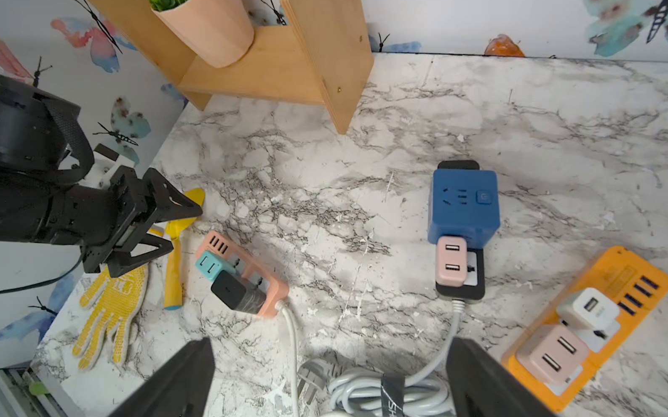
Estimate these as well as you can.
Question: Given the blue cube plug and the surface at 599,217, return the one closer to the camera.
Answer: The blue cube plug, it seems.

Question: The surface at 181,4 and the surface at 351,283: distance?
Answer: About 46.1 cm.

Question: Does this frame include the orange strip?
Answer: yes

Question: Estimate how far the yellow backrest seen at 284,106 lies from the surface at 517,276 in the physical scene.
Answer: I don't see the yellow backrest anywhere in the frame.

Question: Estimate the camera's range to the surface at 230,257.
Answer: That's 40.1 cm.

